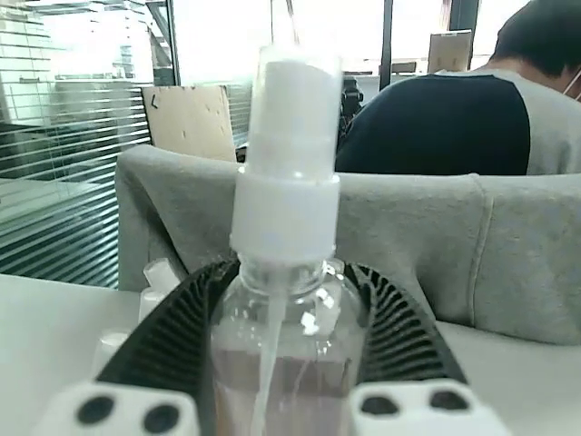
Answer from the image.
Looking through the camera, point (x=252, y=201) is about 0.10 meters away.
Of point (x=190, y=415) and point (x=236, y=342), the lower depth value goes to point (x=190, y=415).
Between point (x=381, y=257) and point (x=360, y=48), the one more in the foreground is point (x=381, y=257).
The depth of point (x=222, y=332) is 0.11 meters.
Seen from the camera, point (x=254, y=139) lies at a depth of 0.10 meters.
